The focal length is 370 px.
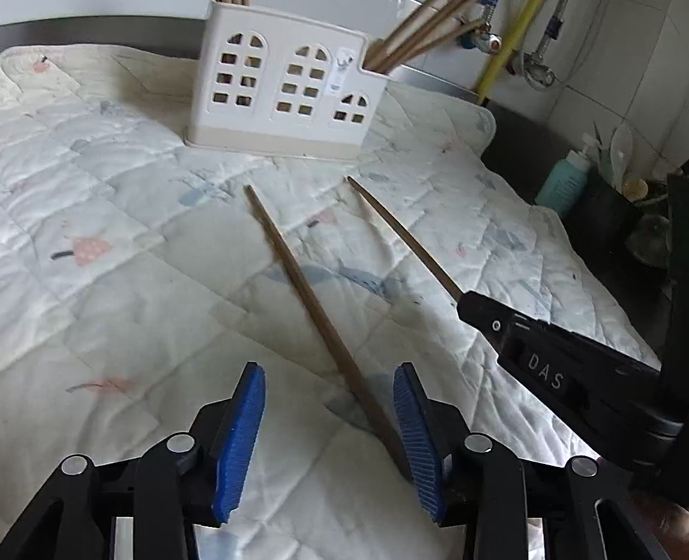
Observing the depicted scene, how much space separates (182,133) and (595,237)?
59.2 cm

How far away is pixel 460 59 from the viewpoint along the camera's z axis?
20.07 inches

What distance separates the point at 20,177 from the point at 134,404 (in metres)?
0.231

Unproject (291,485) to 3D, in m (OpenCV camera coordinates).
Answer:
(-0.020, 0.083, 0.132)

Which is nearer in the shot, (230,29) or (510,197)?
(230,29)

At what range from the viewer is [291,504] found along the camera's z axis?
12.5 cm

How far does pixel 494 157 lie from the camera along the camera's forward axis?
640mm

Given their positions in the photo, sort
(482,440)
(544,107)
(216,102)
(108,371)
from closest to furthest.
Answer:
(482,440) < (108,371) < (216,102) < (544,107)

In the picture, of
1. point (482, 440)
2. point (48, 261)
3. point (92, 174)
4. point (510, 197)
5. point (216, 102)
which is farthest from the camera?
point (510, 197)

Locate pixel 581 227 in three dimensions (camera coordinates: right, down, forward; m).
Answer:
(0.390, -0.085, 0.514)

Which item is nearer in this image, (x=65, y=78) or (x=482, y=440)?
(x=482, y=440)

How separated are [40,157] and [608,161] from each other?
744 mm

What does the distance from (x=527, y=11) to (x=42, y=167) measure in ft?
2.243

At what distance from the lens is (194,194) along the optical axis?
0.259 metres

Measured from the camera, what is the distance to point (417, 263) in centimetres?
28.3

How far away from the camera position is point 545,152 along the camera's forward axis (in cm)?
63.7

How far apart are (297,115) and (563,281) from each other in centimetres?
32.7

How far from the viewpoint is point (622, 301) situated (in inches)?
15.95

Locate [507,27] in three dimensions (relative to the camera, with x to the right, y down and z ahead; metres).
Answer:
(0.282, -0.426, 0.476)

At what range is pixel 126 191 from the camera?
0.770 ft

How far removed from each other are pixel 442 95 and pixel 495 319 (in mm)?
459

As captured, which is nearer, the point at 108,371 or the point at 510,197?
the point at 108,371

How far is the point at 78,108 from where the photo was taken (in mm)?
314
